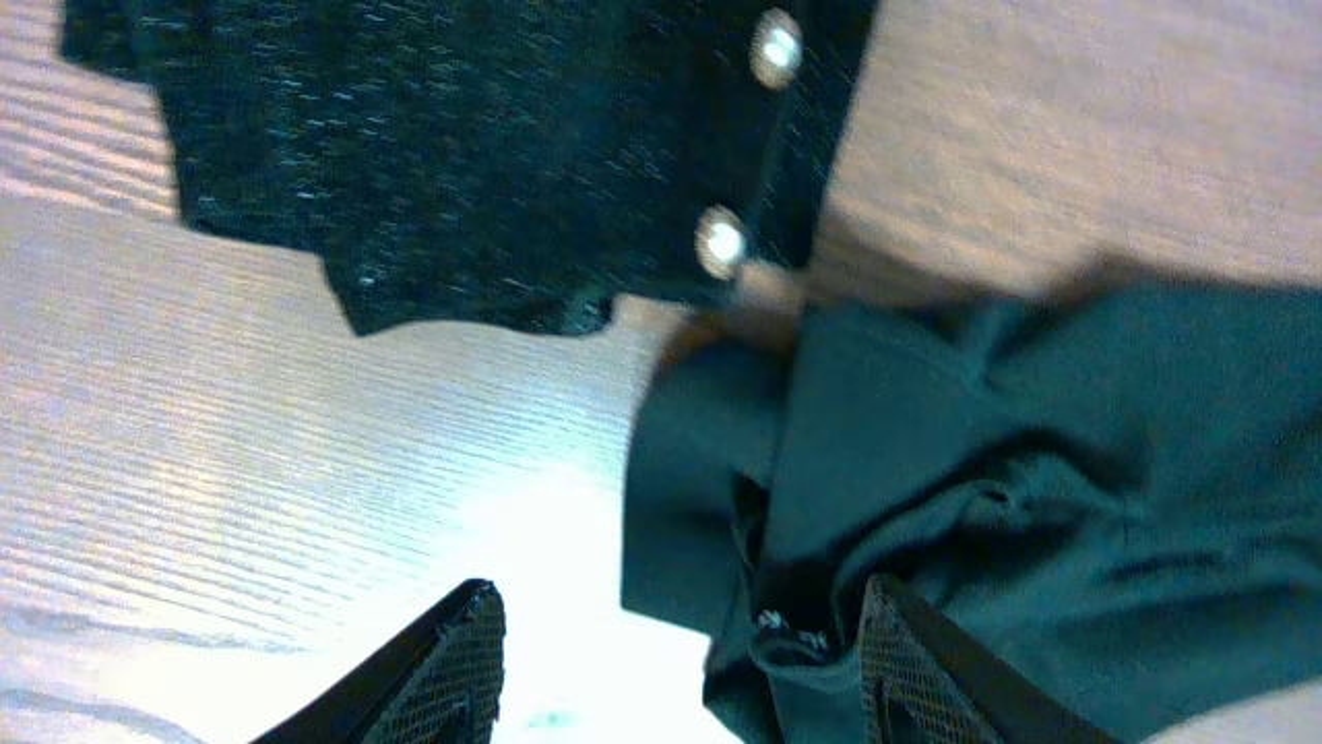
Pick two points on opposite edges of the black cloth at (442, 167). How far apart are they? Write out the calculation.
True size: about 25.8 cm
Edge pixels: (176, 167), (829, 167)
Size in pixels = 829 - 176 = 653 px
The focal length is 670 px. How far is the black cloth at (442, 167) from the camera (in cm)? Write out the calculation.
Depth = focal length * true size / size in pixels = 670 * 25.8 / 653 = 26.5 cm
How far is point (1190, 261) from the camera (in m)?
0.30
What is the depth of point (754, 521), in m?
0.26
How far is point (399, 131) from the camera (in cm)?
25.0
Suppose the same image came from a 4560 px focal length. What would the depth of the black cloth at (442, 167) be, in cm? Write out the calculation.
Depth = focal length * true size / size in pixels = 4560 * 25.8 / 653 = 180.2 cm
